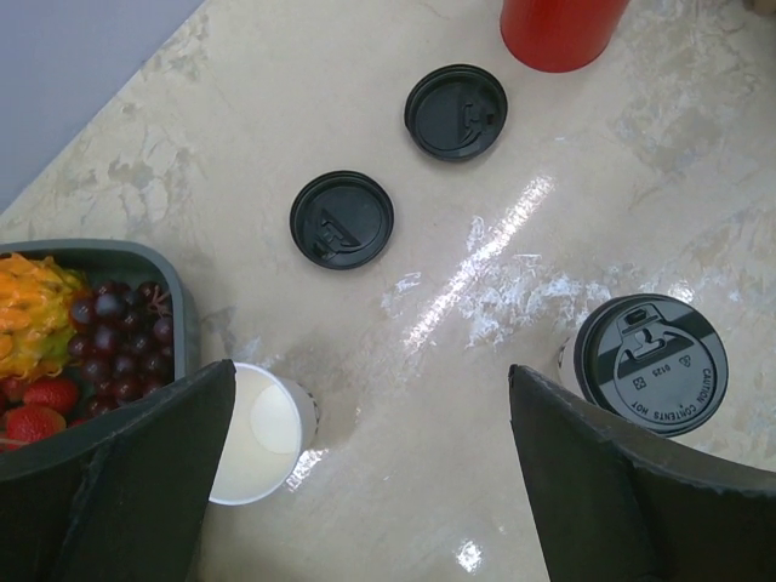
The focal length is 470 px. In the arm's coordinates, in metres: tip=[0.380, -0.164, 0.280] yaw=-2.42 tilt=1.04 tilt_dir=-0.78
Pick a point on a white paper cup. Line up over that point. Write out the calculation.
White paper cup: at (273, 424)
Spot straight below the gripper: (420, 382)
Error right in the picture: about -0.128 m
Error up in the picture: about -0.037 m
Picture right, in the arm's axes = (cos(yaw), sin(yaw)) = (cos(-2.42), sin(-2.42)) = (-0.751, -0.661)
Picture up, in the arm's axes = (-sin(yaw), cos(yaw)) = (0.661, -0.751)
Move = error right * picture right + error up * picture up = -0.128 * (-0.751, -0.661) + (-0.037) * (0.661, -0.751) = (0.072, 0.112) m
New position = tip + move = (0.380, -0.164) + (0.072, 0.112) = (0.452, -0.052) m
Distance to move = sqrt(0.072^2 + 0.112^2) = 0.133 m
Lined up before moving (within 0.02 m)? 0.133 >= 0.02, so no
